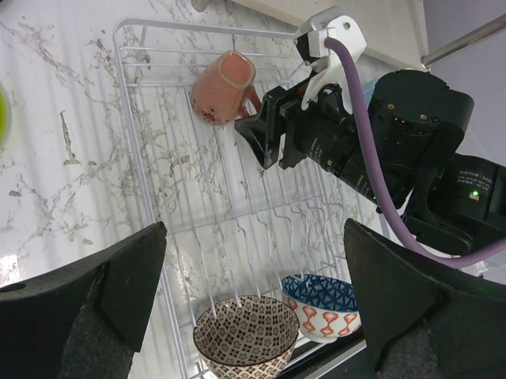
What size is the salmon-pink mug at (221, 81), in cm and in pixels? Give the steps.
True size ≈ 7.5 cm
Endpoints: (215, 61), (234, 118)
Size in the image = √((234 - 215)² + (118 - 61)²) = 60 px
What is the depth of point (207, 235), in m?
0.415
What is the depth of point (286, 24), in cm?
53.8
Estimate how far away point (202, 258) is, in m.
0.406
